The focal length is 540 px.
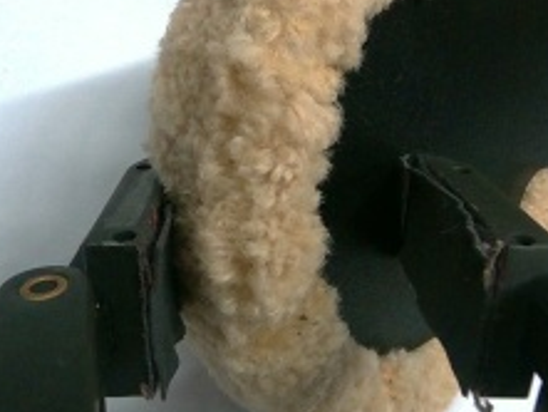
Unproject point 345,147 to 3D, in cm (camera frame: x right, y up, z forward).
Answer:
(1.2, 1.0, 9.0)

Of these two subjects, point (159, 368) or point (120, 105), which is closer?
point (159, 368)

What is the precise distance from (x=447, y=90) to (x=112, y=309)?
2.82 inches

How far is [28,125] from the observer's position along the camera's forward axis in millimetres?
152

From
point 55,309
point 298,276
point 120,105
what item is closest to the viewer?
point 55,309

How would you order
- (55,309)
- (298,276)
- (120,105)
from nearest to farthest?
1. (55,309)
2. (298,276)
3. (120,105)

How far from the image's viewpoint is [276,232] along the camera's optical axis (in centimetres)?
8.0

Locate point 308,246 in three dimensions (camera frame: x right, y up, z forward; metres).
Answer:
(0.005, -0.006, 0.085)

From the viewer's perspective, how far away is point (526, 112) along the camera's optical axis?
13.6 centimetres

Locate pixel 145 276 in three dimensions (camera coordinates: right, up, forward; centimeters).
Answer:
(-1.8, -1.0, 7.3)

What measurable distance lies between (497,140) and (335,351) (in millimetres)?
68

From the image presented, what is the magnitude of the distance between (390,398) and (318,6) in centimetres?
8.4

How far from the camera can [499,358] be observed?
0.254 ft

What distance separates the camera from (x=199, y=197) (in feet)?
0.26

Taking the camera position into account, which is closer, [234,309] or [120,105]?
[234,309]

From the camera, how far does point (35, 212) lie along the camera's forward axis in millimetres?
140

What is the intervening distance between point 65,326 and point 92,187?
0.09m

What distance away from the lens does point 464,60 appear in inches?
4.03

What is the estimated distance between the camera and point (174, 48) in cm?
8.1

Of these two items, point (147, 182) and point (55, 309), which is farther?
point (147, 182)

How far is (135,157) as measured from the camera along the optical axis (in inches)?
6.25

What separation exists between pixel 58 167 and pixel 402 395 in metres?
0.11

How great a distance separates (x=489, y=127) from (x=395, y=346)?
0.05 metres
